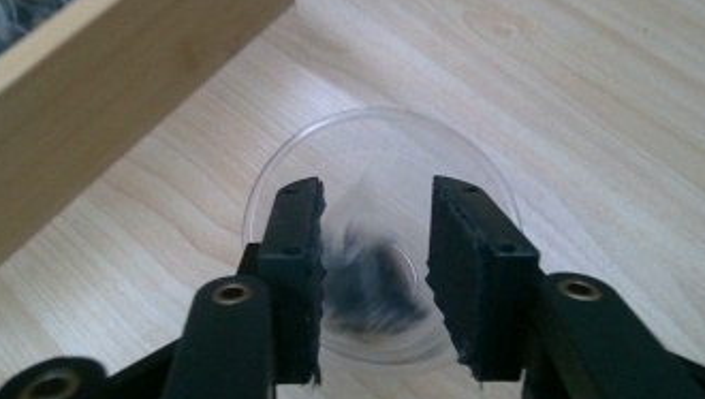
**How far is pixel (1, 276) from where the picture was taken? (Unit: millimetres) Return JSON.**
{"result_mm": 205}

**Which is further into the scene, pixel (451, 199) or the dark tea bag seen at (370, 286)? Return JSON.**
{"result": "dark tea bag seen at (370, 286)"}

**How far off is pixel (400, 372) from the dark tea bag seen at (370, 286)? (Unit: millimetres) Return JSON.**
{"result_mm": 37}

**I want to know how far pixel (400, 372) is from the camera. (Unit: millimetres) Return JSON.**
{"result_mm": 196}

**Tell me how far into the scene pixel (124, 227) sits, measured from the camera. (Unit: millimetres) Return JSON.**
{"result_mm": 213}

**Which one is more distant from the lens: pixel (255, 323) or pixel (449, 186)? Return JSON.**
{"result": "pixel (449, 186)"}

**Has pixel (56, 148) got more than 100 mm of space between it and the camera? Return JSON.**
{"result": true}

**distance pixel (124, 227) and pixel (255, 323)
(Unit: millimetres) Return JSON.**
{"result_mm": 177}

